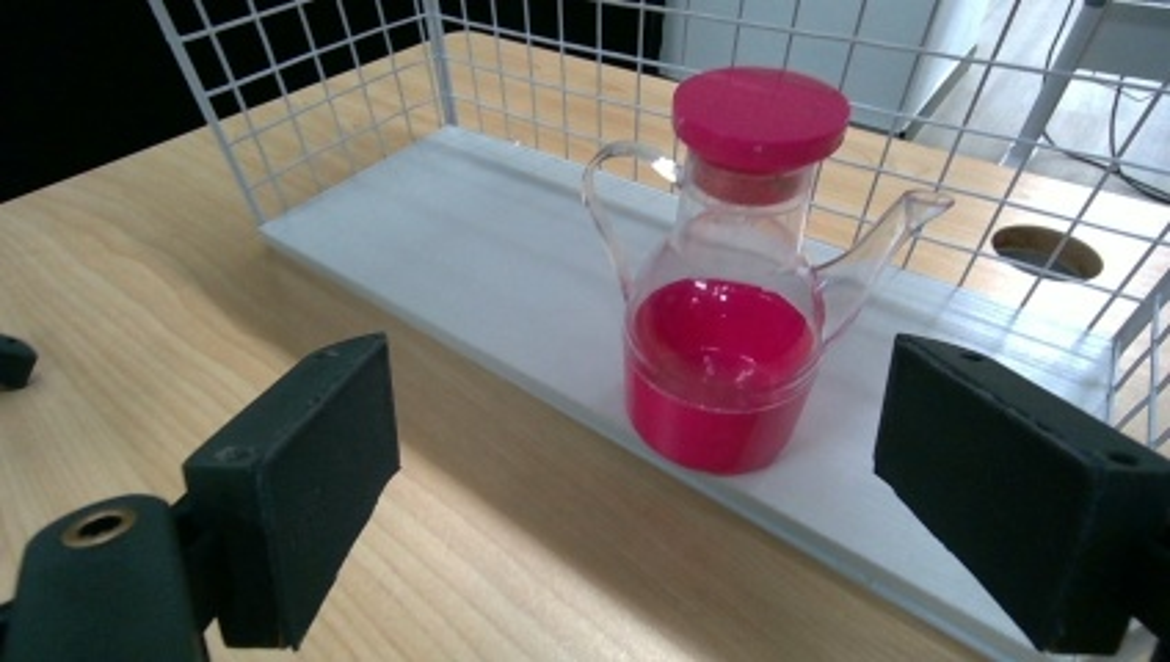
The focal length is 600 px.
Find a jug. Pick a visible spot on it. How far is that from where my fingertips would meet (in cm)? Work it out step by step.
Where the fingertips would meet: pixel (631, 365), depth ≈ 11.2 cm
Jug: pixel (738, 313), depth ≈ 16.4 cm
Ahead = object depth − fingertip depth = 16.4 − 11.2 = 5.2 cm
Right of the fingertips ≈ 3.3 cm
Down from the fingertips ≈ -1.1 cm
Distance = √(ahead² + right² + down²) = √(5.2² + 3.3² + (-1.1)²) = 6.3 cm
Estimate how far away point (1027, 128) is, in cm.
146.3
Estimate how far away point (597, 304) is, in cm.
27.4
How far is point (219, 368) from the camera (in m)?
0.278
